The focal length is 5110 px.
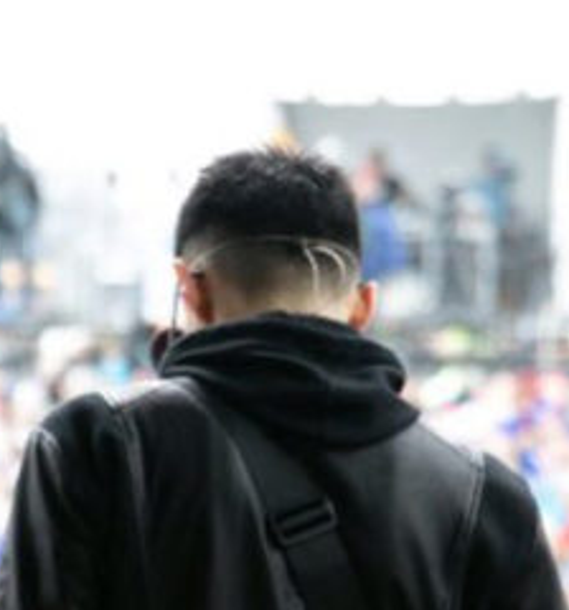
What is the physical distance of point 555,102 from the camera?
2596 inches

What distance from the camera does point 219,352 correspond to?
17.4 ft

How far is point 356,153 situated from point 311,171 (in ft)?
183

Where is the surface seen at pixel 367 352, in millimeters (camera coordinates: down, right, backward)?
(50, 87, -5401)

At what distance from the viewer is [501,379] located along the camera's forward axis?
3484 centimetres

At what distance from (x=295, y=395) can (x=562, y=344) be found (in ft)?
122

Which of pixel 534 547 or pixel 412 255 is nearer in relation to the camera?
pixel 534 547

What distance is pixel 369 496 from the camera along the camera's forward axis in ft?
17.3

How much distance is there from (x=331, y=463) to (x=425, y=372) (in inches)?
1300

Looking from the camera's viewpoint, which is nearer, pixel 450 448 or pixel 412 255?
pixel 450 448

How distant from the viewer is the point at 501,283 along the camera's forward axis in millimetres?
44748

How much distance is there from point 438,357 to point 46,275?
44.6 feet

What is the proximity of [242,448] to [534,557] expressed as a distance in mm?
369

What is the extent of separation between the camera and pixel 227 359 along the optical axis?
5299 mm

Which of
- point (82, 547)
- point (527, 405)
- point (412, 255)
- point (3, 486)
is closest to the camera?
point (82, 547)

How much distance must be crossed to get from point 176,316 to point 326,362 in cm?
34

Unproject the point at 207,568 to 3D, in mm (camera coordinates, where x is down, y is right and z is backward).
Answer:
(265, -78, -5136)

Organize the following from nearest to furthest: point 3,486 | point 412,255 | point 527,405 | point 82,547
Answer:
point 82,547, point 3,486, point 527,405, point 412,255

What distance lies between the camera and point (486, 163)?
52.4 meters

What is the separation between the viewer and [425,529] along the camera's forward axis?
5.27 meters

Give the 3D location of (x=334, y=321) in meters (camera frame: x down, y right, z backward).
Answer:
(0.02, 0.05, -5.42)

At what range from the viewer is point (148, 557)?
514cm

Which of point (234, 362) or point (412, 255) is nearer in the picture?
point (234, 362)
